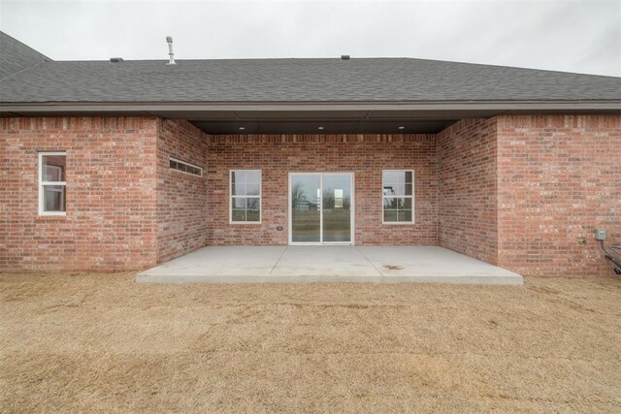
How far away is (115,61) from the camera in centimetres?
961

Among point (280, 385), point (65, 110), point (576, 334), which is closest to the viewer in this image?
point (280, 385)

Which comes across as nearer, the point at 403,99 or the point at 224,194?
the point at 403,99

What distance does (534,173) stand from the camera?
5934 mm

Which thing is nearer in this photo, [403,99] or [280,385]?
[280,385]

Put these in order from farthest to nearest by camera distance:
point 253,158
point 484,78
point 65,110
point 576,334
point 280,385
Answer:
point 253,158 → point 484,78 → point 65,110 → point 576,334 → point 280,385

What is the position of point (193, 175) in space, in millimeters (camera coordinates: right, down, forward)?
(-3255, -891, 7957)

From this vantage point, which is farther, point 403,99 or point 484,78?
point 484,78

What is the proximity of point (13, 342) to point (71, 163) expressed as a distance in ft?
13.7

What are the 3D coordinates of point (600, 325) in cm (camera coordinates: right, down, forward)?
(367, 150, 362)

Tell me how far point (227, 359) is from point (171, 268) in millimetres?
3611

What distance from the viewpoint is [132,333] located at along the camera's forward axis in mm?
3422

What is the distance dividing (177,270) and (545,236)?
24.6 ft

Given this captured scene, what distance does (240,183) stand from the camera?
8.98m

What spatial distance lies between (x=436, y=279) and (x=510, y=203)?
245 cm

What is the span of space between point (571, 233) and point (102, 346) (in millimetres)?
8159

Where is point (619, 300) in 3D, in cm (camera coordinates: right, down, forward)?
(489, 148, 453)

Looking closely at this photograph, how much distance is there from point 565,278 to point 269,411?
6.44 m

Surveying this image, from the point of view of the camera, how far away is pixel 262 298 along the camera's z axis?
4.55 metres

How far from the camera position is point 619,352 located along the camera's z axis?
9.83 ft

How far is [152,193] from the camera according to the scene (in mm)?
6039

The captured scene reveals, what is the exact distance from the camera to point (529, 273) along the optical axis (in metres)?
5.88

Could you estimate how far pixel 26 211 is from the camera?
6.06 metres
